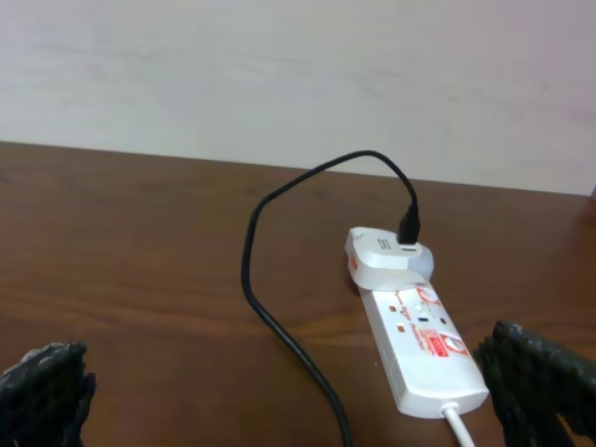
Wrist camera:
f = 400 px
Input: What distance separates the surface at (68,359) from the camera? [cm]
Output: Roughly 8.9 centimetres.
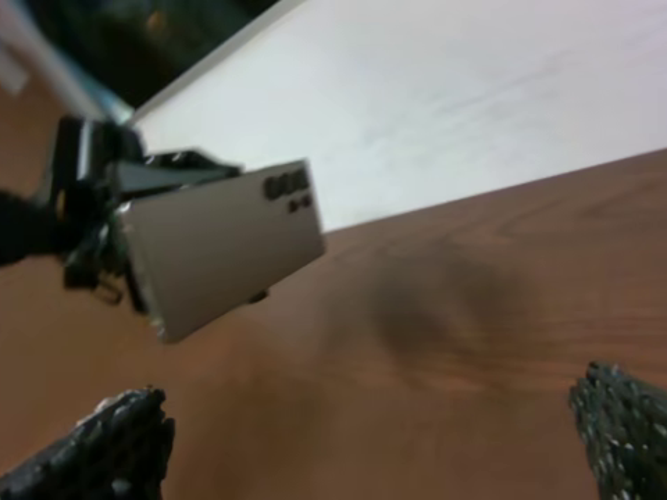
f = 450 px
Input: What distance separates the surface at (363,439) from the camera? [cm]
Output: Roughly 41.1 centimetres.
